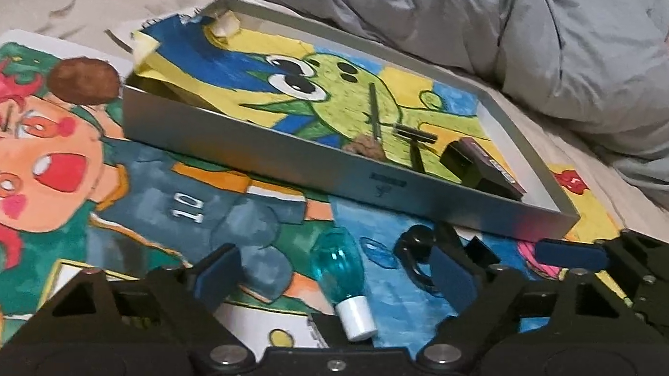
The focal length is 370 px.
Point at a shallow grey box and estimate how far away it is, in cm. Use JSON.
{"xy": [157, 119], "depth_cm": 19.0}
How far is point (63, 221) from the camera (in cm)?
13.6
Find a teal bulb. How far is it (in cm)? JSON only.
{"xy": [336, 262], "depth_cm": 16.4}
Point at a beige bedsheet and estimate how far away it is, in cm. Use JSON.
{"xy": [73, 2], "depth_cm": 31.4}
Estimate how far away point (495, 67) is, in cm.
59.8
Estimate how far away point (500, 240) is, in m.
0.26
